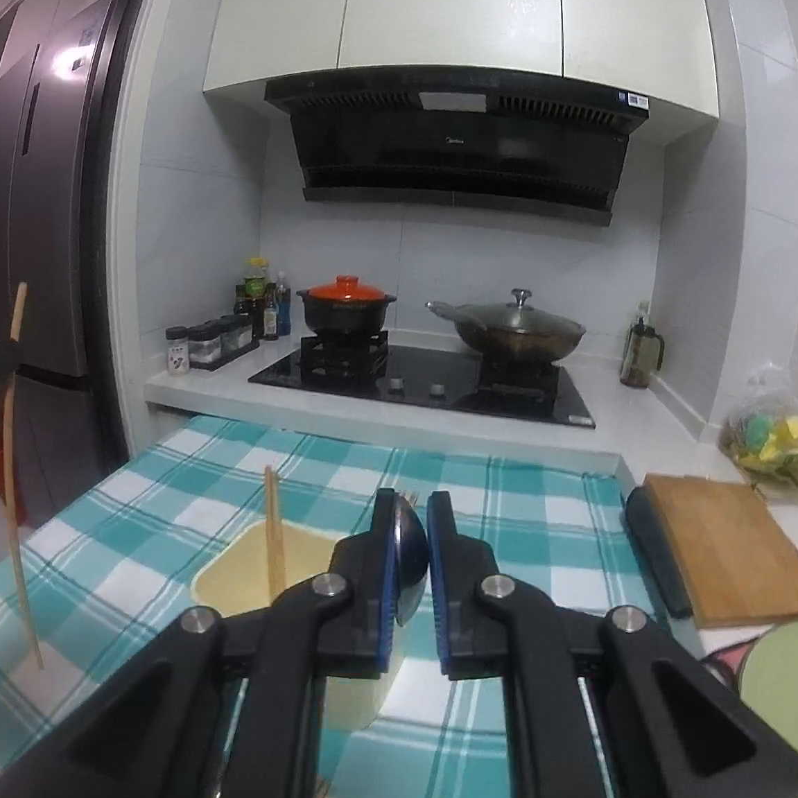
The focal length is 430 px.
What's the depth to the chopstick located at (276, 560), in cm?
The chopstick located at (276, 560) sits about 35.9 centimetres away.
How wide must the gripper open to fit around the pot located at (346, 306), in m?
Looks like 0.201 metres.
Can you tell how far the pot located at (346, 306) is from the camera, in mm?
I'd estimate 951 millimetres.
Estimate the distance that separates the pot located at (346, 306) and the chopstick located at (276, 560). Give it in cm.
It comes to 68.5 centimetres.
